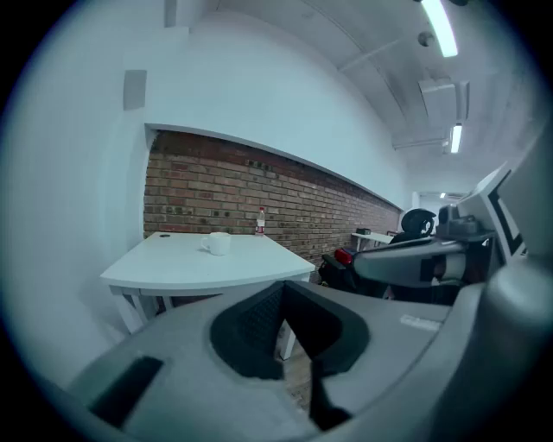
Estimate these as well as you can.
Give the depth of the surface at (292, 135) relative to the camera. No need to be exact.
=> approximately 915 millimetres
What distance separates the surface at (345, 217) from the camera? No need to be exact.
=> approximately 1553 millimetres
Straight-line distance, the cup seen at (216, 243) to the surface at (365, 121)? No need to be exact.
=> approximately 2376 millimetres
For the surface at (365, 121) and the cup seen at (216, 243), how much farther from the camera is the first? No need to be exact.
=> approximately 892 millimetres
Estimate the distance between the camera and the surface at (394, 217). No need to be exact.
=> approximately 2667 millimetres
I want to know how far the surface at (286, 116) is from the camera. No need to be exact.
=> approximately 869 millimetres
Depth-wise, the surface at (165, 263) or the surface at (260, 203): which comes first?
=> the surface at (165, 263)
